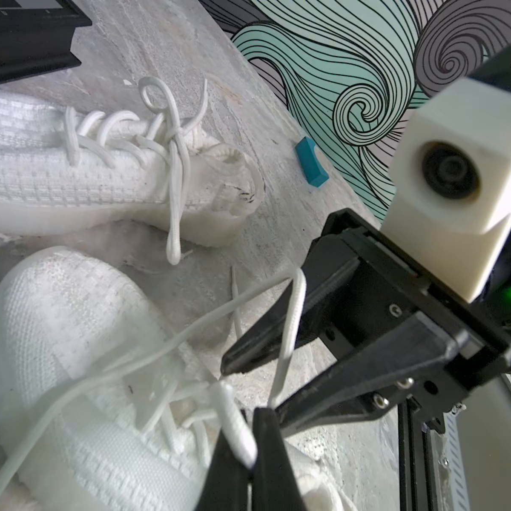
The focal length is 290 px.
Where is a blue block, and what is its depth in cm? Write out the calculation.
Position in the image: (310, 162)
Endpoints: (301, 139), (320, 186)
Apparent size = √((320 - 301)² + (186 - 139)²) = 51 px
Actual size ≈ 8.3 cm
Distance from the camera = focal length × actual size / apparent size = 290 × 8.3 / 51 = 47.2 cm
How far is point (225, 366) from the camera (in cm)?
14.1
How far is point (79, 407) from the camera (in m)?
0.128
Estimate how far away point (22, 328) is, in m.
0.129
